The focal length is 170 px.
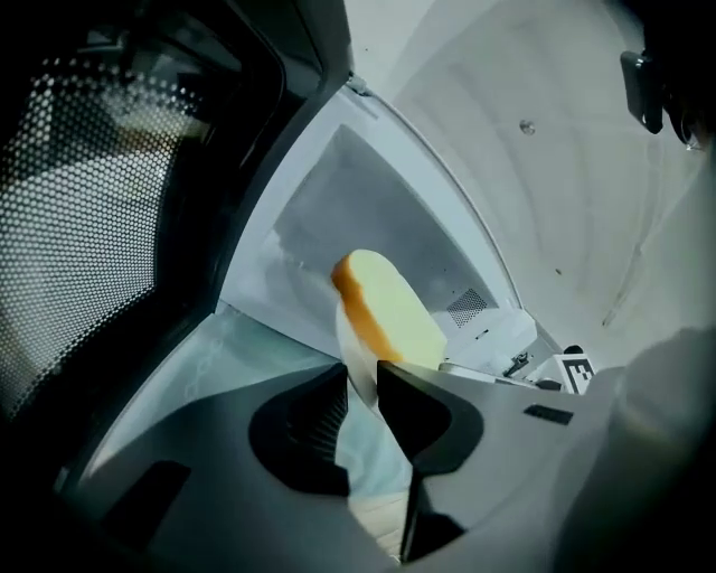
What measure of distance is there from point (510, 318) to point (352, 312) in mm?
246

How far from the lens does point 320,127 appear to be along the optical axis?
0.085 m

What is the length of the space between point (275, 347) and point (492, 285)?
0.271 m

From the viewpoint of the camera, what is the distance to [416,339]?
0.126 meters

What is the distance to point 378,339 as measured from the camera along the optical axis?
114 millimetres

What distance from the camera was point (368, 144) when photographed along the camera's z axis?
0.320 ft

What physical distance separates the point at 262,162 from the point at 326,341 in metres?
0.196

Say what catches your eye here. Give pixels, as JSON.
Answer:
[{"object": "bread", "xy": [386, 309]}]

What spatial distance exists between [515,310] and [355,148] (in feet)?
0.937

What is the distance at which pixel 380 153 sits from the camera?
101mm

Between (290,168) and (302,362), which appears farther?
(302,362)

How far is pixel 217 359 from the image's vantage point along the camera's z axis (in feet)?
0.428

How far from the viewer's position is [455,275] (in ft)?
0.937

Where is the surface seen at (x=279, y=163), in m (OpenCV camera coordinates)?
(-0.050, -0.074, 0.087)

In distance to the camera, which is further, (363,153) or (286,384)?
(363,153)

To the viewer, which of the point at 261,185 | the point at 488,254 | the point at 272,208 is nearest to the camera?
the point at 261,185

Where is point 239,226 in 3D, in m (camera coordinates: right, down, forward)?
(-0.084, -0.038, 0.101)

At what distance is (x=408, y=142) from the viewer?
0.095m
